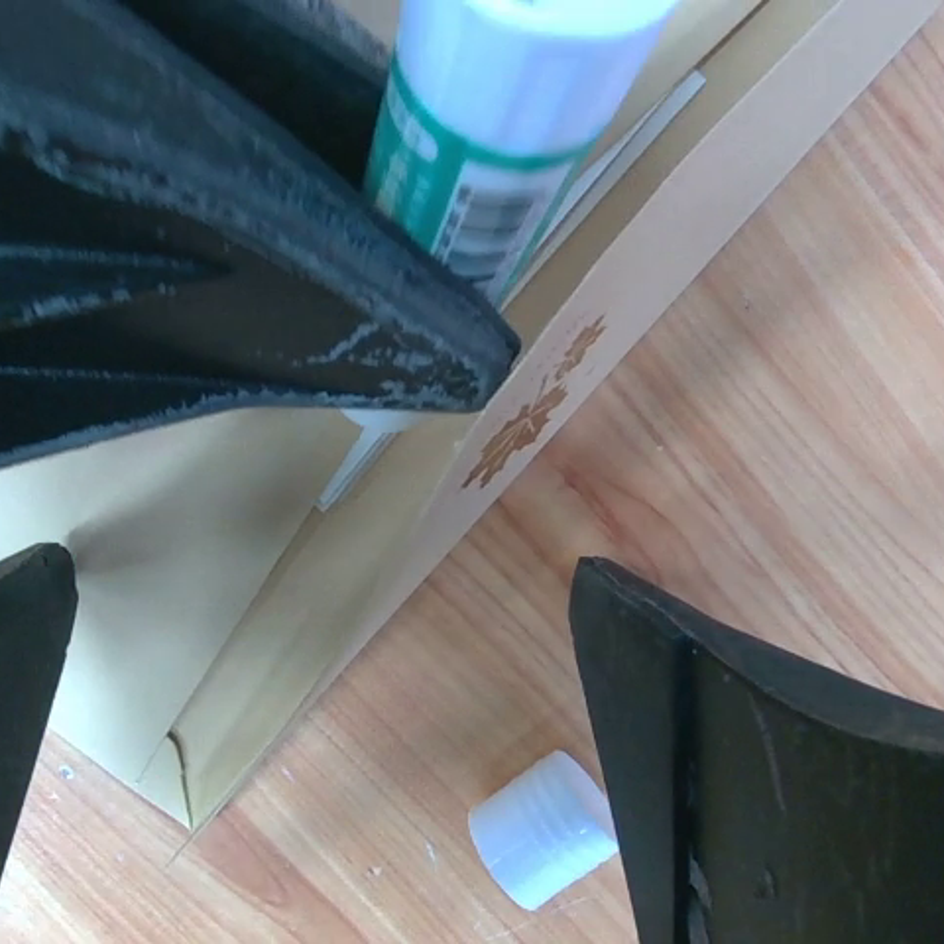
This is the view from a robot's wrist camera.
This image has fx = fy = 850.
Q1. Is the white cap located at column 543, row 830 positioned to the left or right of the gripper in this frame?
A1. Right.

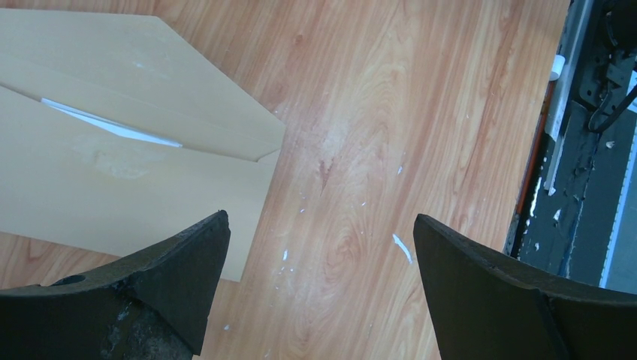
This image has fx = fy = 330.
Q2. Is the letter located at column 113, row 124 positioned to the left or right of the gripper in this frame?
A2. Left.

